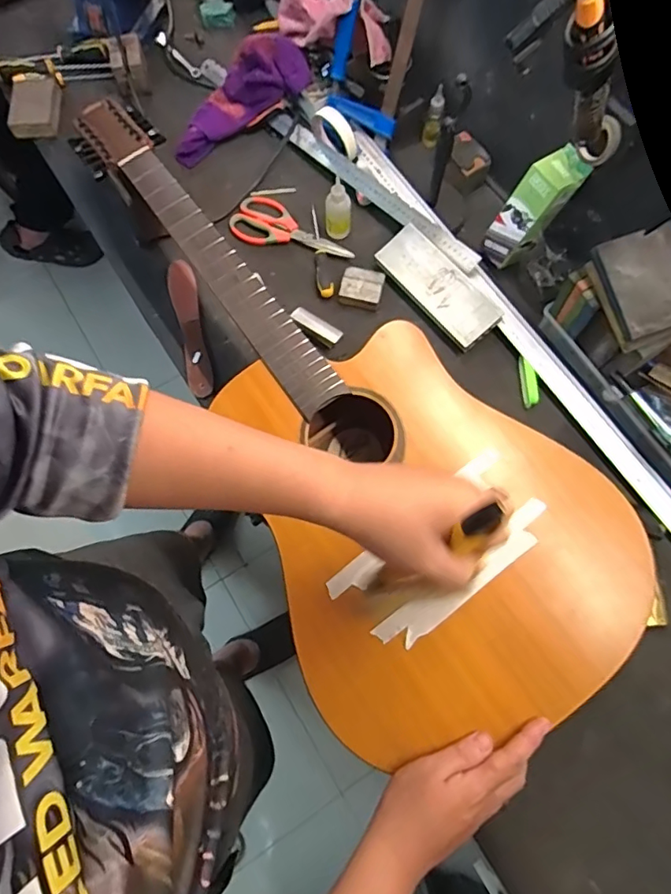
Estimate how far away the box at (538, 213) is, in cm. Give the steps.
Edge pixels: (577, 149), (489, 261)
True size across the view ≈ 19.8 cm
Size in the image = sqrt((577 - 489)^2 + (261 - 149)^2) = 142 px
Focal length ≈ 510 px
Depth = focal length * true size / size in the image = 510 * 19.8 / 142 = 71.1 cm
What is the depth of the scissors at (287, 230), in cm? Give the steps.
Edge pixels: (231, 233), (352, 252)
True size across the view ≈ 19.2 cm
Size in the image = sqrt((352 - 231)^2 + (252 - 233)^2) = 122 px
Depth = focal length * true size / size in the image = 510 * 19.2 / 122 = 80.3 cm
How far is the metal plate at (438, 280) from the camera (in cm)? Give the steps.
Edge pixels: (390, 239), (485, 334)
True size across the view ≈ 19.6 cm
Size in the image = sqrt((485 - 390)^2 + (334 - 239)^2) = 134 px
Depth = focal length * true size / size in the image = 510 * 19.6 / 134 = 74.6 cm
